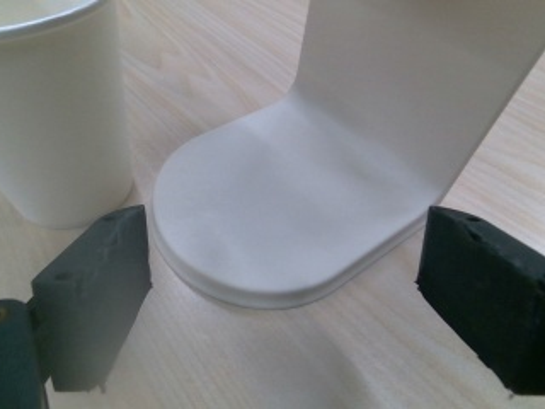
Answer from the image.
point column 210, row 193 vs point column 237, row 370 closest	point column 237, row 370
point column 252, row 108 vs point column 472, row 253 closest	point column 472, row 253
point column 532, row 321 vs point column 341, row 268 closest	point column 532, row 321
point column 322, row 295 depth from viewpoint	15 cm
